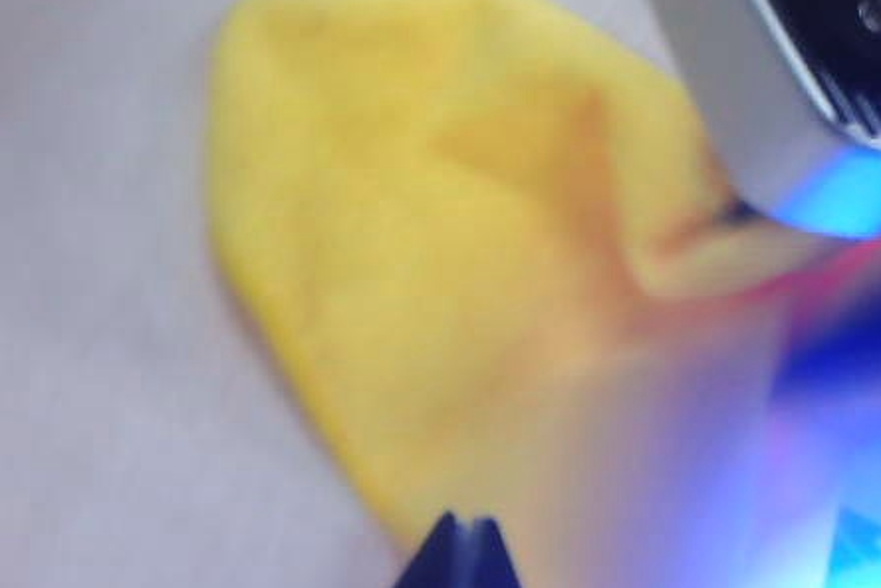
In the photo, the rag @ (439, 269) is found to the left of the gripper.
Projected onto the approach axis, the distance from the fingertips to the rag @ (439, 269) comes to 0.141 m.
